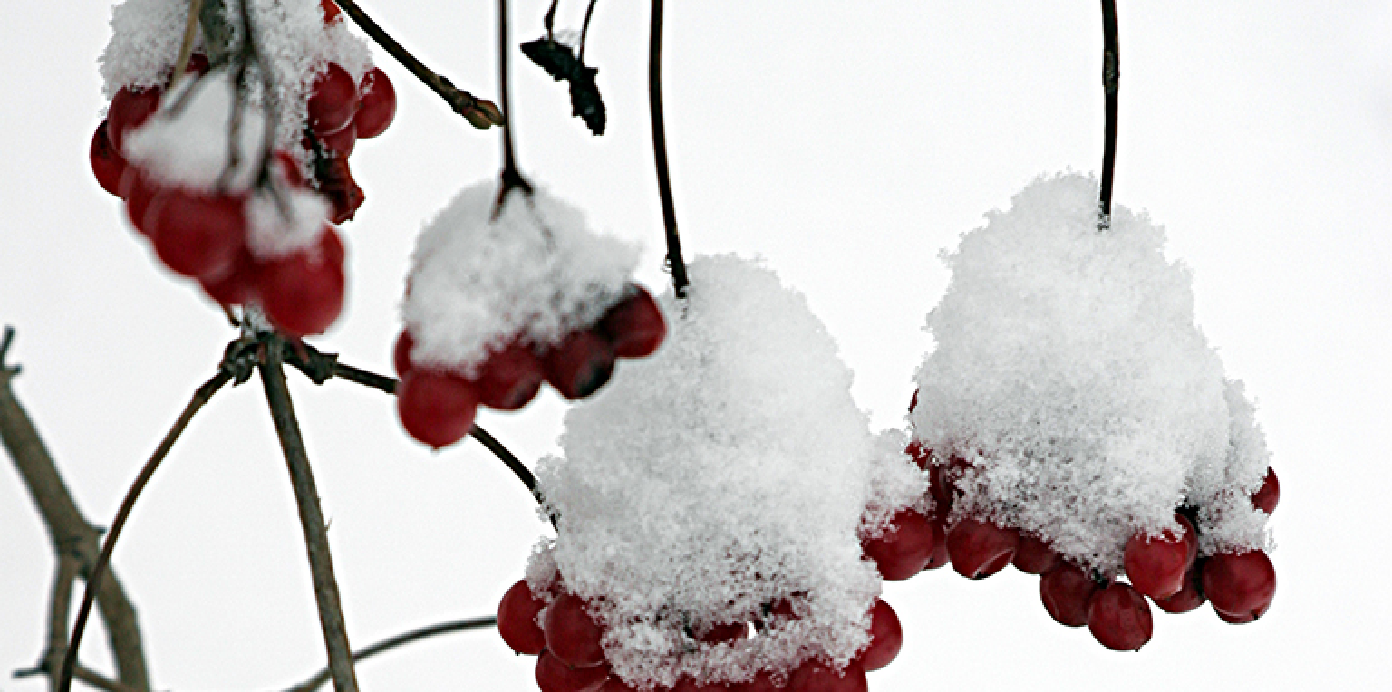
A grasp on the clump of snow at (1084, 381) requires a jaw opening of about 4 centimeters.
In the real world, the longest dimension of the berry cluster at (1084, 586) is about 5 centimeters.
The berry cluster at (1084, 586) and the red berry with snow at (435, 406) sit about 10 centimeters from each other.
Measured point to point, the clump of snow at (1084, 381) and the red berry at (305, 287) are 11 centimeters apart.
